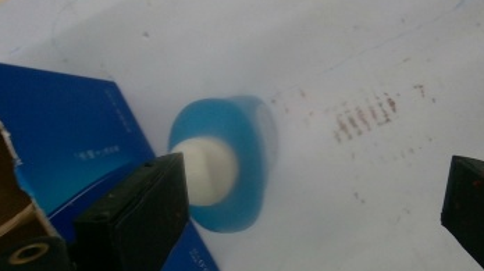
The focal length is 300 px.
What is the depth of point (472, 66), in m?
0.32
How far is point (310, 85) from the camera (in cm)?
31.8
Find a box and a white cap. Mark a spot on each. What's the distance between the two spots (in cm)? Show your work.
Box: pixel (70, 143), depth ≈ 22.0 cm
White cap: pixel (210, 164), depth ≈ 13.2 cm
Difference across the image ≈ 12.5 cm
Depth difference = 22.0 − 13.2 = 8.8 cm
Distance = √(difference across the image² + depth difference²) = √(12.5² + 8.8²) = 15.3 cm
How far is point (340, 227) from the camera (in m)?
0.34
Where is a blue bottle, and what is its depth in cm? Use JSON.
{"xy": [223, 135], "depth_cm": 15.4}
